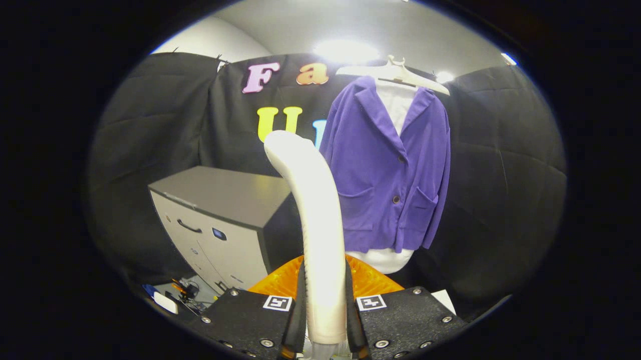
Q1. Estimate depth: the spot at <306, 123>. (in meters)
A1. 0.954 m

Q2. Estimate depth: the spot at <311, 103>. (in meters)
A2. 0.916 m

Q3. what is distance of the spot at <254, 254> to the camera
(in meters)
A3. 0.316 m

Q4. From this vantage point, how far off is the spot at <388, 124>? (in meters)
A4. 0.375 m

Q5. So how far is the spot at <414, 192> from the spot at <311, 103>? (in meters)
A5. 0.874 m

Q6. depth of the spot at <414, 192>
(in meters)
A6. 0.394 m

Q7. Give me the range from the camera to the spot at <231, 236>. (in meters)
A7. 0.307 m

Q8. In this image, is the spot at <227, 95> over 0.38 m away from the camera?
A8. Yes

